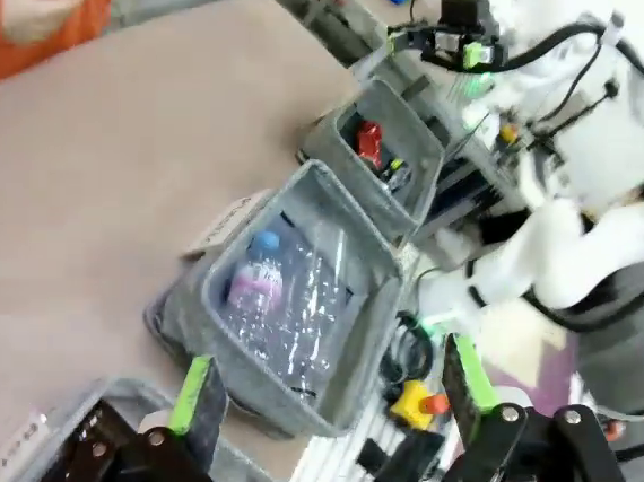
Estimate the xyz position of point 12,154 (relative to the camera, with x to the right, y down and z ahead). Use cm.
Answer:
(-35.0, -10.1, 36.3)

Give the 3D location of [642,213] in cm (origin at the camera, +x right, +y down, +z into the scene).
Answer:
(55.3, -5.0, 55.2)

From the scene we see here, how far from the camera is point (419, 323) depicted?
0.857m

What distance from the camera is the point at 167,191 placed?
483mm

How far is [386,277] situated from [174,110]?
1.290 feet

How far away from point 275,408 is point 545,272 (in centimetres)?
54.6

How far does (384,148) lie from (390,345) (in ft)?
1.334

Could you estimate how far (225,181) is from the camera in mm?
547

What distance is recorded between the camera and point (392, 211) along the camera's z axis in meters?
0.642

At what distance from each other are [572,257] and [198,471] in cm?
72.2

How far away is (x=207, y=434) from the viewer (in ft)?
0.360

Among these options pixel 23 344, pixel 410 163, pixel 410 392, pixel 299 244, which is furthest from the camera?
pixel 410 163

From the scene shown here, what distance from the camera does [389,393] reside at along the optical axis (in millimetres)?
760

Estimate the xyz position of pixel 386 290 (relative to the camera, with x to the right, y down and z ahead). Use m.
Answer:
(0.092, 0.070, 0.572)

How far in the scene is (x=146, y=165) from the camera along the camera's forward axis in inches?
18.80

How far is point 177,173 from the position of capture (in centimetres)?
50.3

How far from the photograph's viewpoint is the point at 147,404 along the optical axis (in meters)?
0.336

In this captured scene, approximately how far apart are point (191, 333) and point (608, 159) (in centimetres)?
344.5

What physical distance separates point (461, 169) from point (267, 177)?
191.8 cm

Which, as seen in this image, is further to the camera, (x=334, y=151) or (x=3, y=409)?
(x=334, y=151)

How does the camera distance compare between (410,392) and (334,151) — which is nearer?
(334,151)

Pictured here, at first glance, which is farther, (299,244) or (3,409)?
(299,244)

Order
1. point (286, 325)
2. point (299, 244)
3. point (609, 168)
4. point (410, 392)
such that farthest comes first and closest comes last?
point (609, 168)
point (410, 392)
point (299, 244)
point (286, 325)
